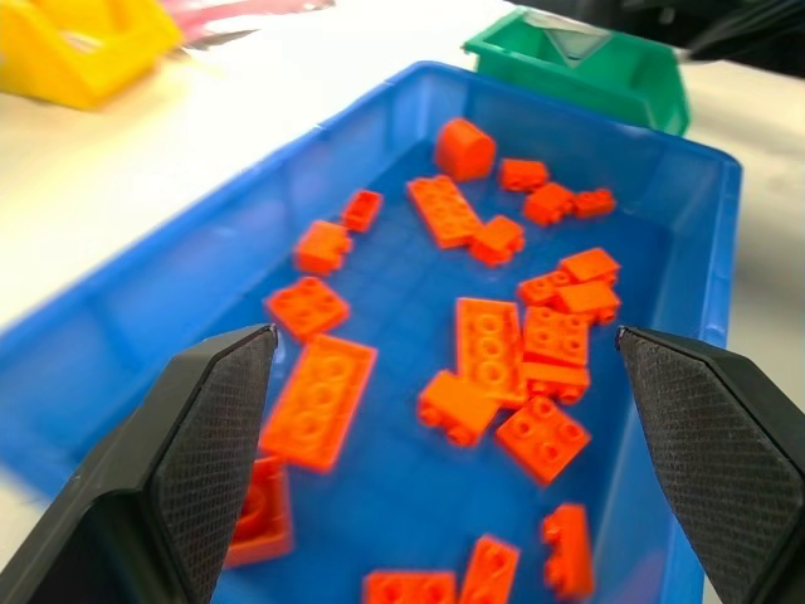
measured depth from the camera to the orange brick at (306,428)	20.7 cm
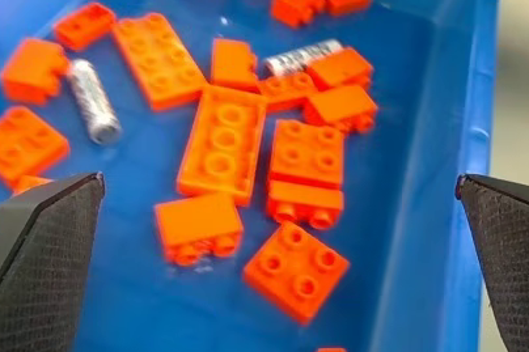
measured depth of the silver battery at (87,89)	23.9 cm
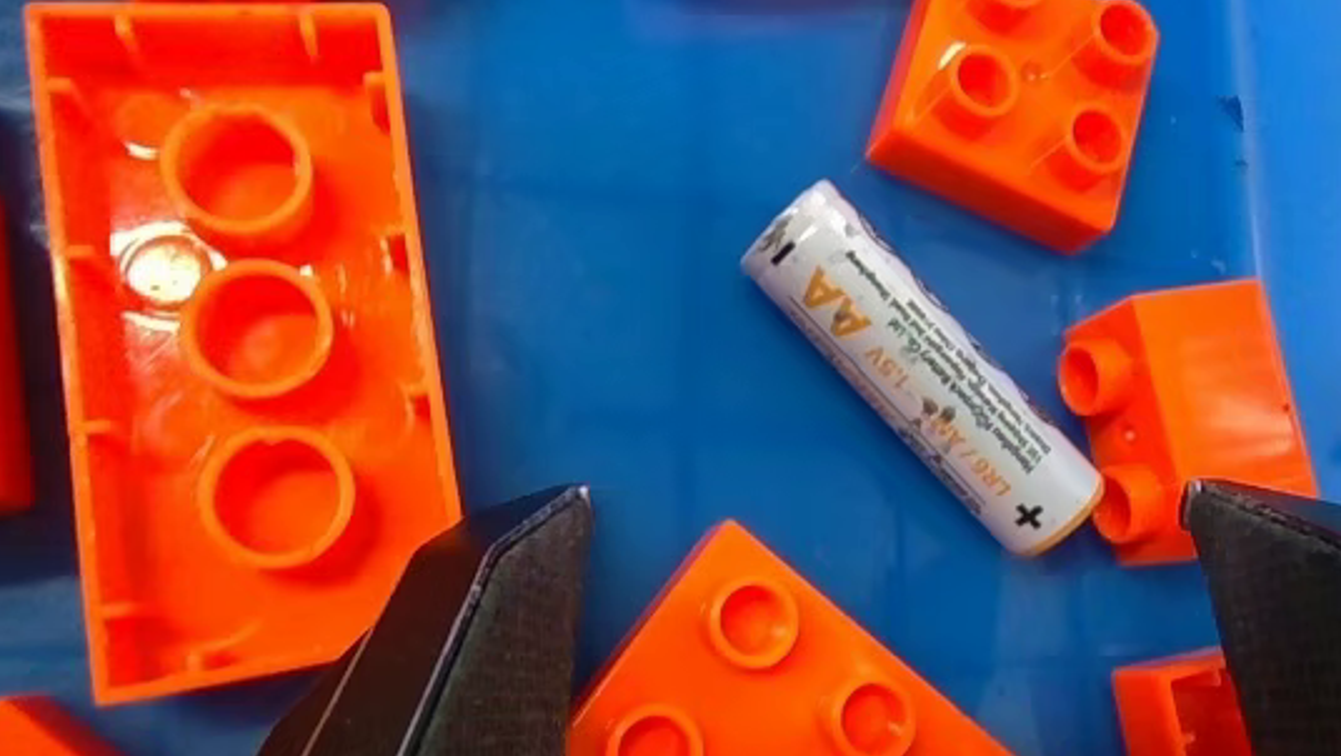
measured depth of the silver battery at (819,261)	10.8 cm
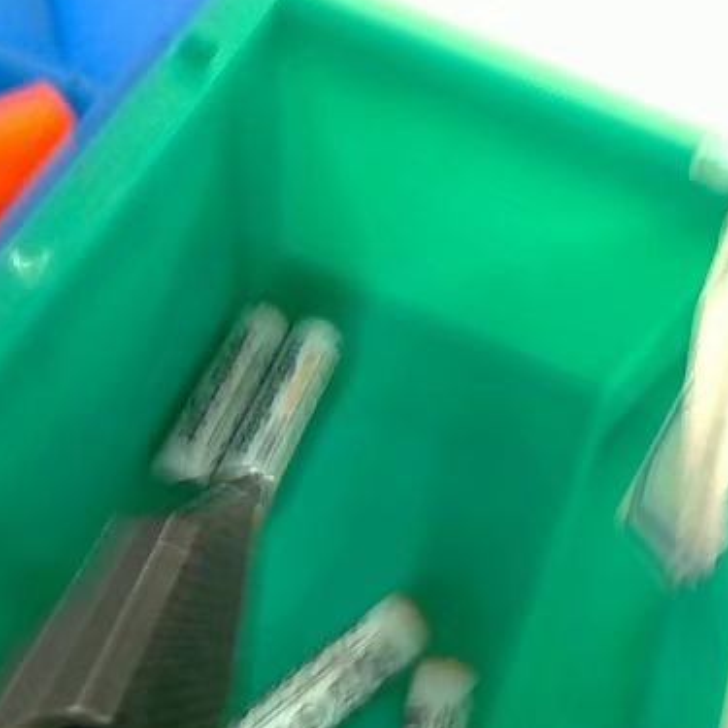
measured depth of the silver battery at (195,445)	17.3 cm
